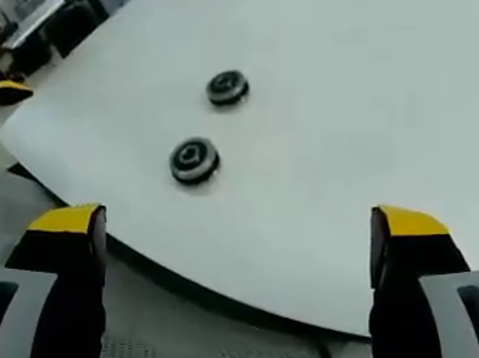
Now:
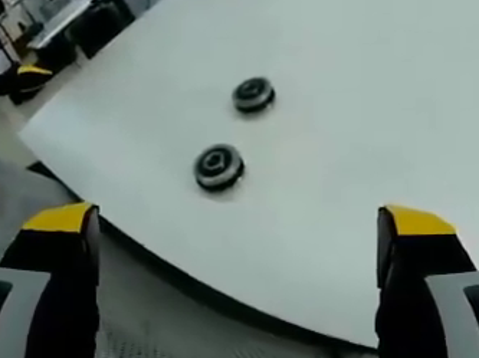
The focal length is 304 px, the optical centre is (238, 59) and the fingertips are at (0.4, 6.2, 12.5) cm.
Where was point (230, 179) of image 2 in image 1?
[206, 172]
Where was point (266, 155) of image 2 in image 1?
[242, 149]
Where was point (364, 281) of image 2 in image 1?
[350, 274]
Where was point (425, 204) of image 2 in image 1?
[415, 205]
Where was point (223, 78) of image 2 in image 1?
[197, 71]
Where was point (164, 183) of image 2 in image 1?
[140, 179]
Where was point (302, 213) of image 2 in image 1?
[280, 206]
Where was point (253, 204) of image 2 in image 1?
[229, 198]
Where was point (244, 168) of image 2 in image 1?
[219, 161]
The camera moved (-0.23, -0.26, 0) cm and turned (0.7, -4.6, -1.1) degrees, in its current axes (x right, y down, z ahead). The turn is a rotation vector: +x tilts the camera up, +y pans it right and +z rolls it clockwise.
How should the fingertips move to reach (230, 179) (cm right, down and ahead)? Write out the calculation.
Match in image 1: (206, 172)
Lens distortion: small
Without the rotation = (206, 172) rotated by (-0.7, 4.6, 1.1) degrees = (228, 175)
Shift in y = 175 - 179 = -4 px, too small to triangulate
Depth by eye ≈ 23.1 cm
Right of the camera ≈ -0.6 cm
Down from the camera ≈ 9.6 cm
Offset = (right, down, depth) - fingertips = (-0.6, 9.6, 23.1) - (0.4, 6.2, 12.5) = (-1.0, 3.4, 10.6) cm
Between the fingers? no
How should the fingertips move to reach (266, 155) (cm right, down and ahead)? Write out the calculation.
Match in image 1: (242, 149)
Lens distortion: small
Without the rotation = (242, 149) rotated by (-0.7, 4.6, 1.1) degrees = (265, 154)
Shift in x = 265 - 266 = -1 px, too small to triangulate
Depth by eye ≈ 25.3 cm
Right of the camera ≈ 2.5 cm
Down from the camera ≈ 8.3 cm
Offset = (right, down, depth) - fingertips = (2.5, 8.3, 25.3) - (0.4, 6.2, 12.5) = (2.1, 2.1, 12.8) cm
Between the fingers? no
